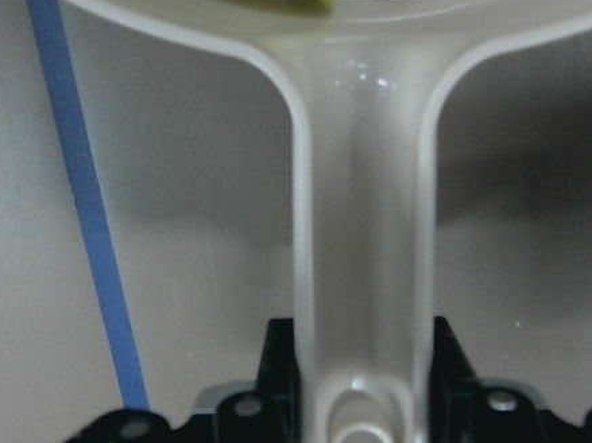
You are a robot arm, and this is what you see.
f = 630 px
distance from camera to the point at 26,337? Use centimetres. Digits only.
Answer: 23.2
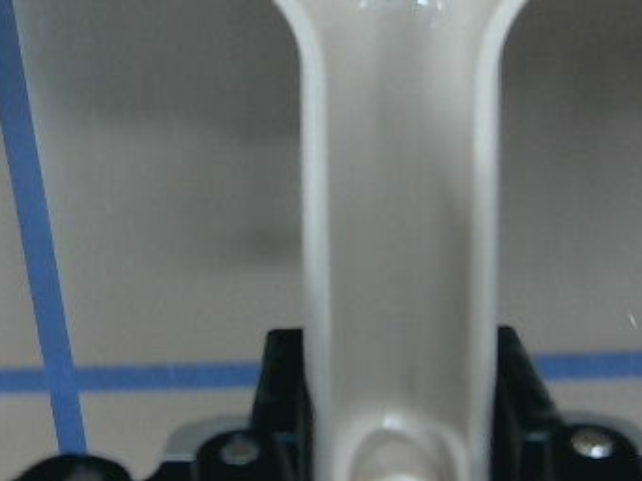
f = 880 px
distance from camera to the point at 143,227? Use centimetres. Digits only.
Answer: 26.8
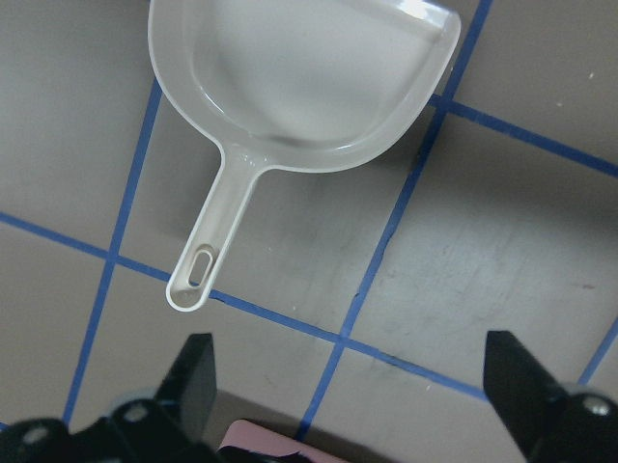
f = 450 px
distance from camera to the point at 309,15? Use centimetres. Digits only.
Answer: 37.3
